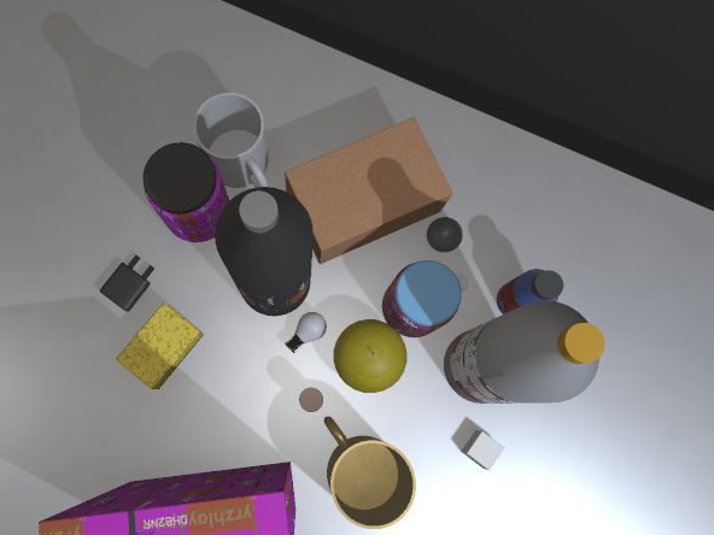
When the ball @ (444, 234) and the bottle @ (526, 356) are compared by distance to the camera, the closer is the bottle.
The camera sees the mug @ (234, 135) at a depth of 86.6 centimetres.
The distance from the ball @ (444, 234) to the spot at pixel (439, 318) is 13.2 centimetres.
The estimated depth of the spot at pixel (688, 258) from the camera is 88.3 centimetres.
Measured from the camera, the spot at pixel (192, 225) is 75.8 centimetres away.
